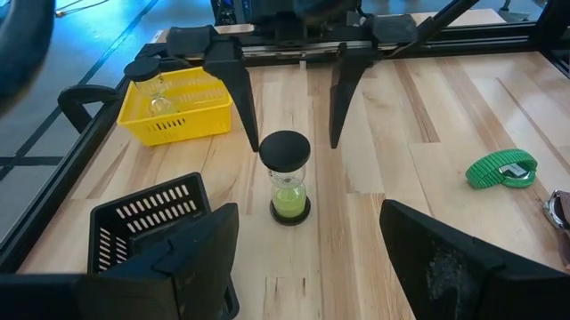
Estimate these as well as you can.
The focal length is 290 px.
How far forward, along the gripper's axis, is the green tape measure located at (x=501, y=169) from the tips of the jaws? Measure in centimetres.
20 cm

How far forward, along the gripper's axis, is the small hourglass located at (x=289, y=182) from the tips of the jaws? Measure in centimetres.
15 cm

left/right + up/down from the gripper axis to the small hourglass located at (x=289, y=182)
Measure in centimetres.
left 1 cm; down 5 cm

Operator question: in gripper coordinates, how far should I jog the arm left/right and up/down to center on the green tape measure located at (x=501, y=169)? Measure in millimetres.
right 230 mm; down 61 mm

